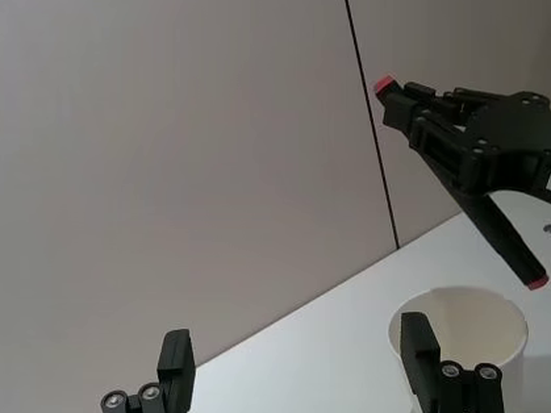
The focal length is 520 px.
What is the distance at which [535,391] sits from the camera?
423mm

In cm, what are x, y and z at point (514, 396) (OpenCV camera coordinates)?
(14.7, 11.6, 32.6)

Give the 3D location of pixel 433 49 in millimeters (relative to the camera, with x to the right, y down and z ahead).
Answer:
(182, -182, 586)

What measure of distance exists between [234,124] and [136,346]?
0.231 meters

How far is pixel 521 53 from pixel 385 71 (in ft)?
0.740

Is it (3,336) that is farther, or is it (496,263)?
(496,263)

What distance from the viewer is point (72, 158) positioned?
429 millimetres

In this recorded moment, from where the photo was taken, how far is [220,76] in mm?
472

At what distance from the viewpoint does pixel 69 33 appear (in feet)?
1.316

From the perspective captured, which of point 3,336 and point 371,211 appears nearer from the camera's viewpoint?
point 3,336

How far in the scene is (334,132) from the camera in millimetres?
551

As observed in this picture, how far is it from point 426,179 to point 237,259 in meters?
0.262

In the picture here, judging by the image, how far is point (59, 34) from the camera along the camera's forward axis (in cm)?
39.8

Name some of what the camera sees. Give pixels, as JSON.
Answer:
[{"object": "pen", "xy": [508, 243]}]

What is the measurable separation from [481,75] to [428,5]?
5.01 inches

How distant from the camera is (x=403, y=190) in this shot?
2.039 ft

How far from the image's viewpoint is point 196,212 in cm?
49.7
